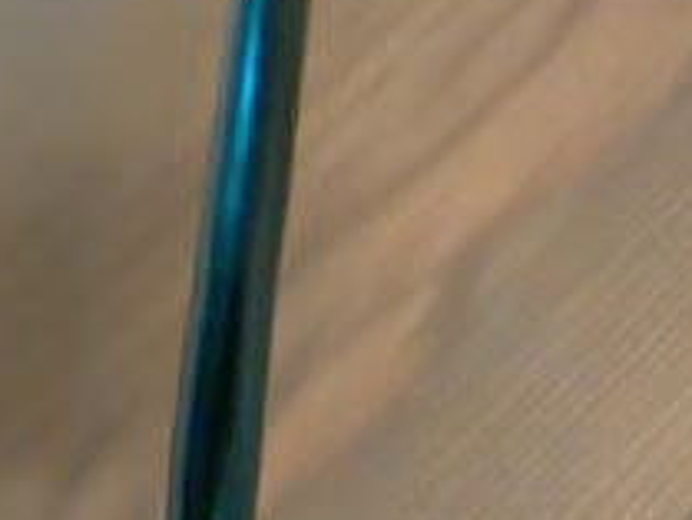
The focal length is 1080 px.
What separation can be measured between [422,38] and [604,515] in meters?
0.155

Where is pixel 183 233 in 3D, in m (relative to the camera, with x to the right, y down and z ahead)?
(-0.047, -0.007, 0.305)

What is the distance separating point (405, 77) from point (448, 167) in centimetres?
3.4

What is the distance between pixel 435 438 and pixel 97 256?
4.13 inches

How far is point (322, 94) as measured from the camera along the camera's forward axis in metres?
0.334

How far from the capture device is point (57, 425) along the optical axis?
272mm

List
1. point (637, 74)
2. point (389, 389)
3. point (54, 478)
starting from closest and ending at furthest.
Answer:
1. point (54, 478)
2. point (389, 389)
3. point (637, 74)

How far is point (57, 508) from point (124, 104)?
4.94 inches

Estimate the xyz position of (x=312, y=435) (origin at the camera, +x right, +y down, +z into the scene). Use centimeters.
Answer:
(-1.0, 4.6, 28.3)

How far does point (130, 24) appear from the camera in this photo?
13.24 inches

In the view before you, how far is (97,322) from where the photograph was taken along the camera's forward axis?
0.943 ft

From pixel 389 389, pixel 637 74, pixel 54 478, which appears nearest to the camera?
pixel 54 478

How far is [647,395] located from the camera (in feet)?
0.993

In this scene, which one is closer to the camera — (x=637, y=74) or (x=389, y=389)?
(x=389, y=389)

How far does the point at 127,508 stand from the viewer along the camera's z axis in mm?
265

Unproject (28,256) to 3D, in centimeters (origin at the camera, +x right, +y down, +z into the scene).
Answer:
(-9.0, -0.1, 29.4)

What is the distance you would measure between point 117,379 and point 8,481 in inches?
1.56

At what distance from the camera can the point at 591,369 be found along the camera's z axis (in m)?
0.304

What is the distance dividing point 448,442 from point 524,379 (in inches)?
1.13

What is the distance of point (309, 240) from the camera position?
31.0 cm

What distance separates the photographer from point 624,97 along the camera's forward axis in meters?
0.349
